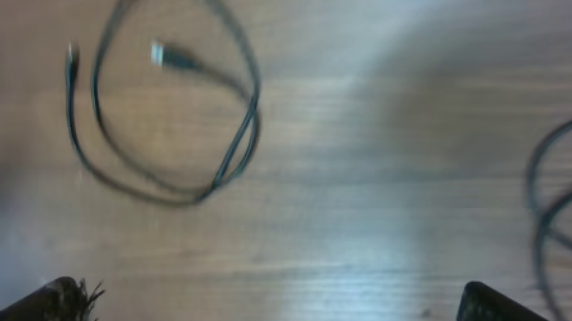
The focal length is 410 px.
Say which is nearer to the lens: point (552, 168) or point (348, 288).
=> Closer: point (552, 168)
Which has the larger depth value, point (218, 305) or point (204, 65)?
=> I think point (218, 305).
Tell me the distance from the camera to point (162, 76). (Unit: millimeters)
=> Around 364 millimetres.
Please determine how far apart point (195, 117) and point (162, 76) are. (Unit: millimeters)
=> Roughly 47 millimetres in a straight line.
Checking: how far is point (195, 117) from my camera right now, in millimeters?
=> The camera is 367 millimetres from point (195, 117).
